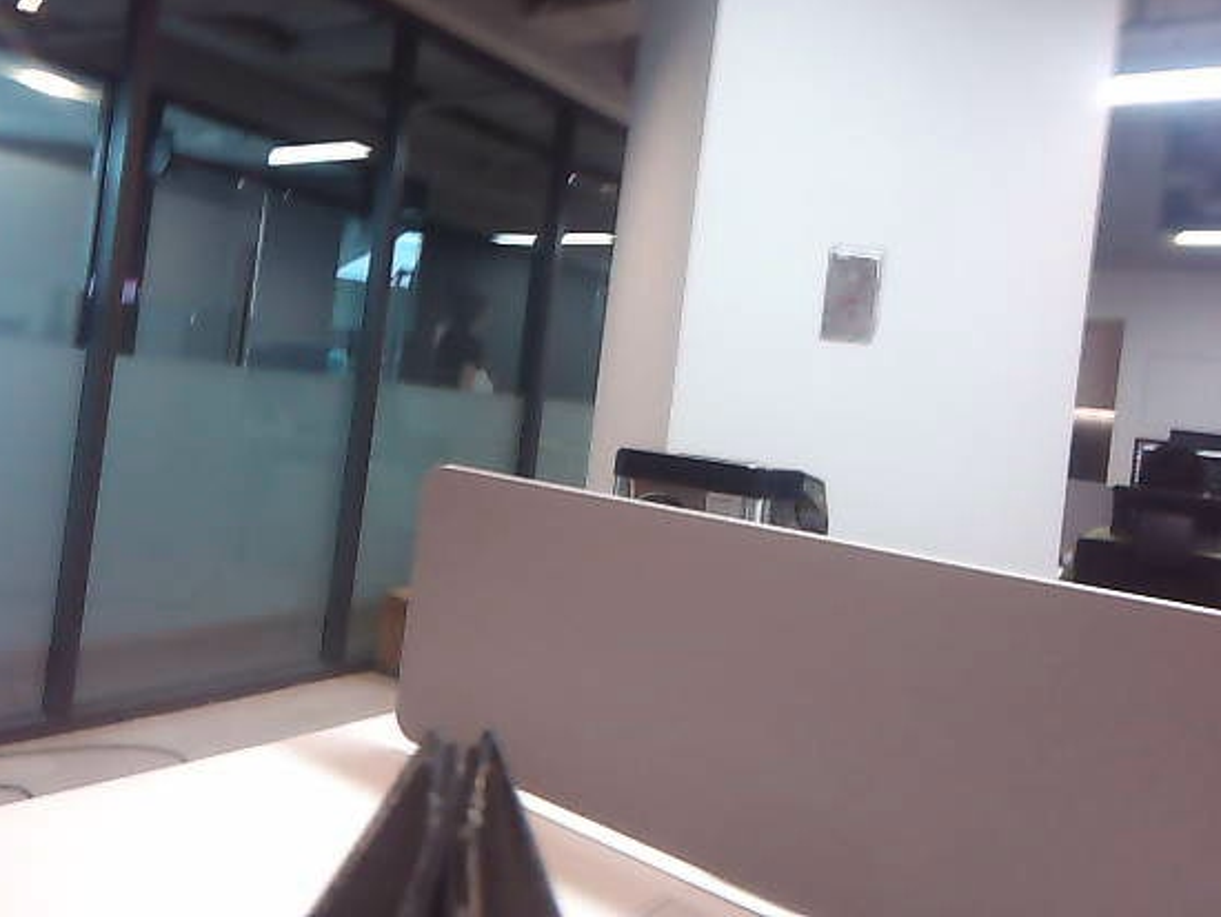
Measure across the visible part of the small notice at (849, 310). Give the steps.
True size ~ 20.8 cm
Edge pixels: (846, 343), (855, 257)
Apparent size = sqrt((855 - 846)**2 + (343 - 257)**2) = 86 px
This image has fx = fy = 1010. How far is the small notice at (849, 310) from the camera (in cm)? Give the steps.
Depth = focal length * true size / apparent size = 1010 * 20.8 / 86 = 244.3 cm
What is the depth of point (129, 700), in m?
3.086
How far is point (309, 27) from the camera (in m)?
3.581
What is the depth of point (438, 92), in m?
3.992
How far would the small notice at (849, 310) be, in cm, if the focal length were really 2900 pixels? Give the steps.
Depth = focal length * true size / apparent size = 2900 * 20.8 / 86 = 701.4 cm
